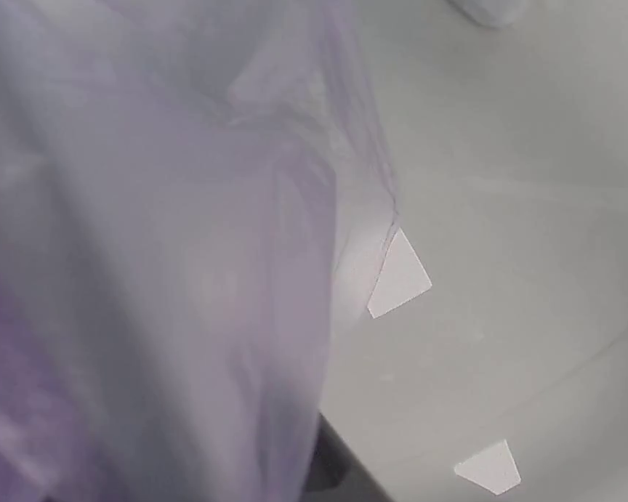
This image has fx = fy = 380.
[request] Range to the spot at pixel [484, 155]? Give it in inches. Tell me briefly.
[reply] The camera is 9.9 in from the spot at pixel [484, 155].
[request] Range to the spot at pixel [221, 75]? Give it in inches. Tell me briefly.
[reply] The camera is 7.5 in from the spot at pixel [221, 75].
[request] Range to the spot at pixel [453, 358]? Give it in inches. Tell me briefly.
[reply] The camera is 11.3 in from the spot at pixel [453, 358].
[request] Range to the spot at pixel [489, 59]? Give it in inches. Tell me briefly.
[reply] The camera is 9.3 in from the spot at pixel [489, 59].
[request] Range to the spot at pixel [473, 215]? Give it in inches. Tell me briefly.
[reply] The camera is 10.3 in from the spot at pixel [473, 215].
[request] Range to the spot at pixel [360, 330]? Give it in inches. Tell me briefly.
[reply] The camera is 11.2 in from the spot at pixel [360, 330].
